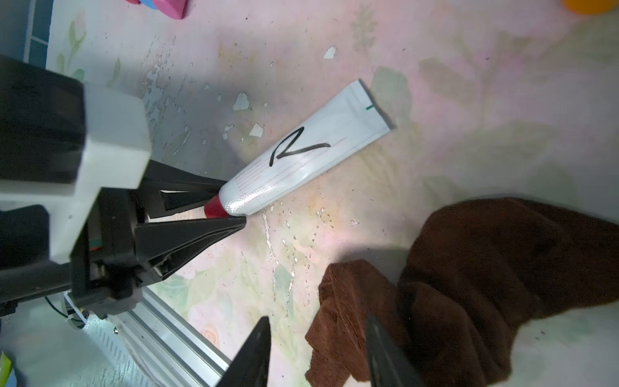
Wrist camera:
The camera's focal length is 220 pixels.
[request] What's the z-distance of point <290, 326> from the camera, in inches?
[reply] It's roughly 8.2in from the lens.
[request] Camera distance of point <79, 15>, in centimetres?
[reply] Its depth is about 36.9cm.
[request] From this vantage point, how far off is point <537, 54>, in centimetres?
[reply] About 13.6cm.
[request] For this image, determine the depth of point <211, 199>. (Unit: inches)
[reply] It's about 8.0in away.
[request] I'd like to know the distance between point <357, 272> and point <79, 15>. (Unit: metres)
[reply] Approximately 0.586m.
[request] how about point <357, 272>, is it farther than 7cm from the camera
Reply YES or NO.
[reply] YES
